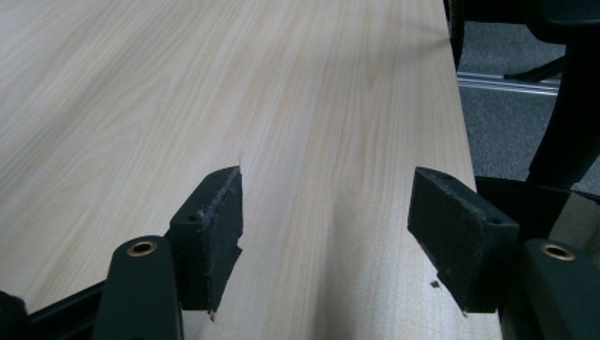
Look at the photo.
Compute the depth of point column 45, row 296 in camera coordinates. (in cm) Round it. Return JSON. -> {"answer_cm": 15}
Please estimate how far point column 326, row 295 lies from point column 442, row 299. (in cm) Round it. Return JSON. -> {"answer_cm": 6}
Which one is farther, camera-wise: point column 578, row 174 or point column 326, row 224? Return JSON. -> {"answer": "point column 578, row 174"}
